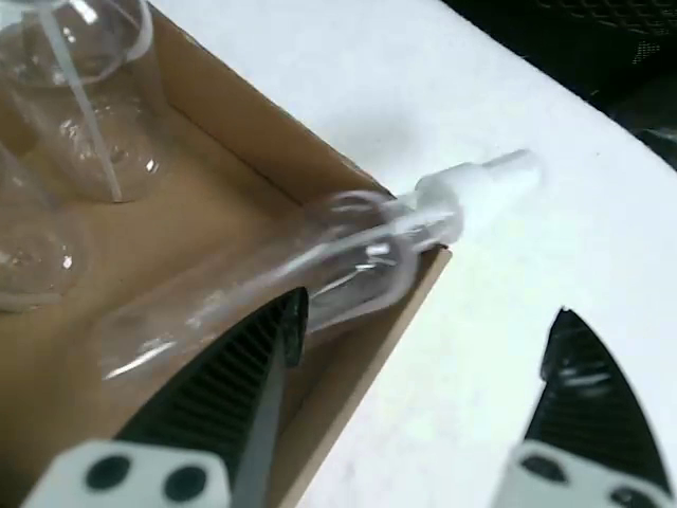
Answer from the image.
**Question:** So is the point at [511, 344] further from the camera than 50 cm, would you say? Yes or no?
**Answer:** No

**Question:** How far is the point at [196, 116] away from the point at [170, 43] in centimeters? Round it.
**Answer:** 4 cm

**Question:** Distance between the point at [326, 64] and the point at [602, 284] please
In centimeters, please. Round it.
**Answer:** 17 cm

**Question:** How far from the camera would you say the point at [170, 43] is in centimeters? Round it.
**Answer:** 17 cm

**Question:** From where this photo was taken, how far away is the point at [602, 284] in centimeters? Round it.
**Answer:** 24 cm

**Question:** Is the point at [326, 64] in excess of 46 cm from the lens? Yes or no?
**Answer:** No

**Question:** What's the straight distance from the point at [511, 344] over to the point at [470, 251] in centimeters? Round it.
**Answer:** 5 cm

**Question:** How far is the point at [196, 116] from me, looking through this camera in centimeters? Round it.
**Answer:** 21 cm

